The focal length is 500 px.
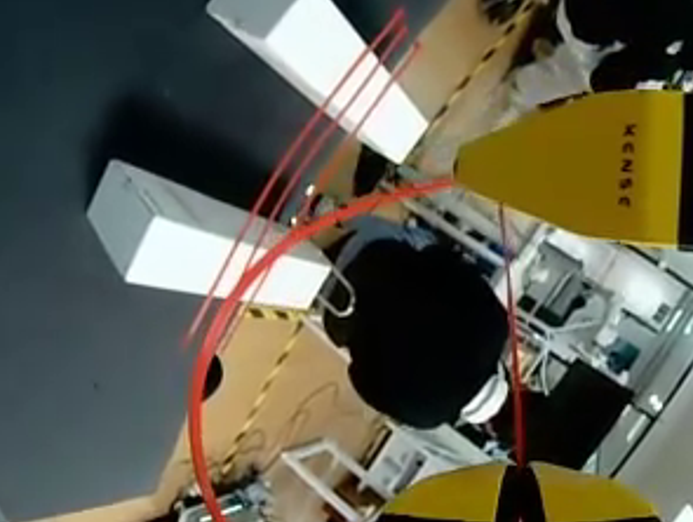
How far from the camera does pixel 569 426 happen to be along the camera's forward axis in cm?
200.6

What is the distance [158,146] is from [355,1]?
0.270 metres

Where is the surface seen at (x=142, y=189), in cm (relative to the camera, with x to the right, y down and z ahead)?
(-18.7, -5.9, 41.3)

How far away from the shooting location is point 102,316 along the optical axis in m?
0.522

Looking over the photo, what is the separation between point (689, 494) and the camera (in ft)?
9.768

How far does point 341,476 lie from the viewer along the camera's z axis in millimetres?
4256

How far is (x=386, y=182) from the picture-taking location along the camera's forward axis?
224.7cm

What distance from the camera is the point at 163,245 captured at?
0.401m

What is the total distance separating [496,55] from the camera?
2.286 m

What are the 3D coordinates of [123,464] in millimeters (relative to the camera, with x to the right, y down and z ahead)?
(-371, 298, 670)

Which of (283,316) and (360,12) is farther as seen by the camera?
(283,316)

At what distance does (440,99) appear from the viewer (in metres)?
2.208

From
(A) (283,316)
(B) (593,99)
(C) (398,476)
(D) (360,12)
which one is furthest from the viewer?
(C) (398,476)

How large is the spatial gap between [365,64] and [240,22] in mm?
130

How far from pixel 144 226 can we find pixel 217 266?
9.8cm

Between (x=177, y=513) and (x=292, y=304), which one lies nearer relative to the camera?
(x=292, y=304)

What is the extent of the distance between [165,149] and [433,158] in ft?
7.043

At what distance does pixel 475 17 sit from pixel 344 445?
3.339 meters

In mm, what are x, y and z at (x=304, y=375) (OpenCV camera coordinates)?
(-263, 633, 2778)

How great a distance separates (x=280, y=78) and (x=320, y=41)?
14.7 cm

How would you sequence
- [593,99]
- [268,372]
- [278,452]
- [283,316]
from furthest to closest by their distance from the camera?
[278,452]
[268,372]
[283,316]
[593,99]

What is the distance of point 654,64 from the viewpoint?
1400 millimetres

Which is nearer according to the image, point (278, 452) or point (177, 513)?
point (177, 513)
